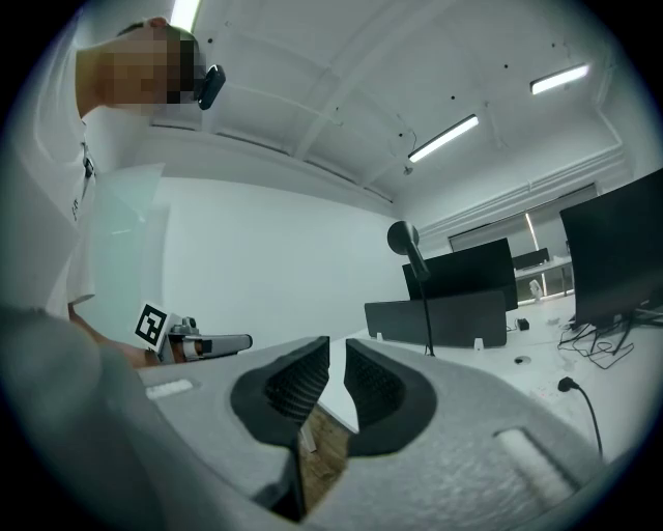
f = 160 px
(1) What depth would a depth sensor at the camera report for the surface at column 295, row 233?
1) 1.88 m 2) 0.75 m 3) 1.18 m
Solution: 1
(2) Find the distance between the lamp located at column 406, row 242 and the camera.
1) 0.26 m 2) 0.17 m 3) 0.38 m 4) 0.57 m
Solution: 4
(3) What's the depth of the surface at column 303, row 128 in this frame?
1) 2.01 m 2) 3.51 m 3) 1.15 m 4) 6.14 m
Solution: 1
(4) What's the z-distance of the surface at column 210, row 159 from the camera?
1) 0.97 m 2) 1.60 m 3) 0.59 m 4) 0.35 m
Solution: 2
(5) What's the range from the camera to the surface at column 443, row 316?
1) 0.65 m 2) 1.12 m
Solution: 1
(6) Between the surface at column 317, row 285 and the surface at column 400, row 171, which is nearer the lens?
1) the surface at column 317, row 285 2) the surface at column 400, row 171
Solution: 1
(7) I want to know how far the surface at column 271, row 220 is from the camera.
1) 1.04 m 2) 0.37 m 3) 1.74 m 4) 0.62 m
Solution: 3
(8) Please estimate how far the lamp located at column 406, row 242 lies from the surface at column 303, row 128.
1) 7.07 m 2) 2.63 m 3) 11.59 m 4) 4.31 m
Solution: 2
